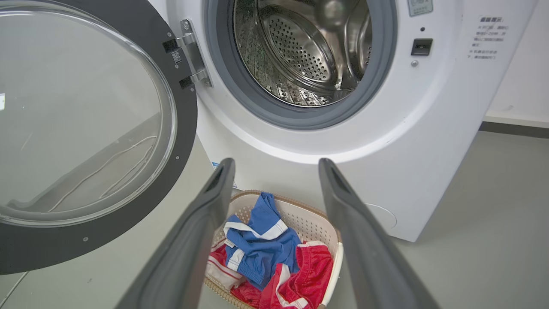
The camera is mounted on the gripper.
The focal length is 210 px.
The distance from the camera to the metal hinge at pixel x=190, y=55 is 44.5 cm.
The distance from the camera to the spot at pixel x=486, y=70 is 24.5 cm.
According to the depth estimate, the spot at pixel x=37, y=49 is 29.1 cm from the camera.
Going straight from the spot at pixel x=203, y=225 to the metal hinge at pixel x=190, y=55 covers 46.0 cm.
